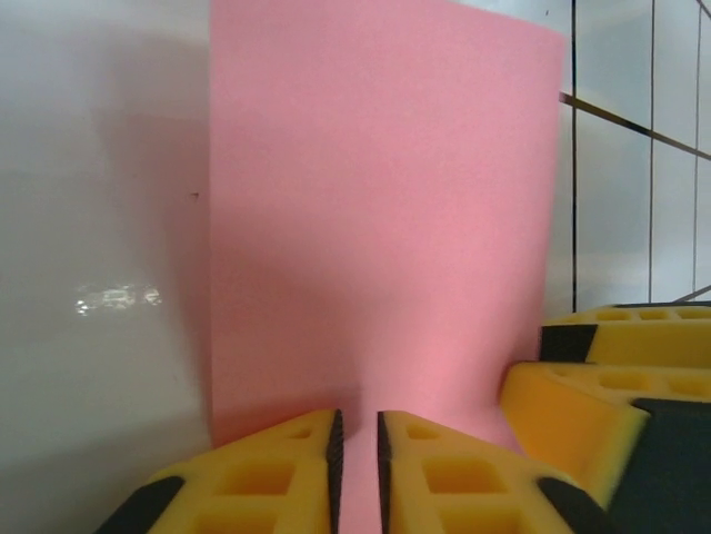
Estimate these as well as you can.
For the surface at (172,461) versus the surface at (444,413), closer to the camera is the surface at (172,461).
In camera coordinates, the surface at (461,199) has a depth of 127 millimeters.
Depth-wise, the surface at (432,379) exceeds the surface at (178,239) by 44 millimeters.
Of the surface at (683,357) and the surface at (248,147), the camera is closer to the surface at (248,147).
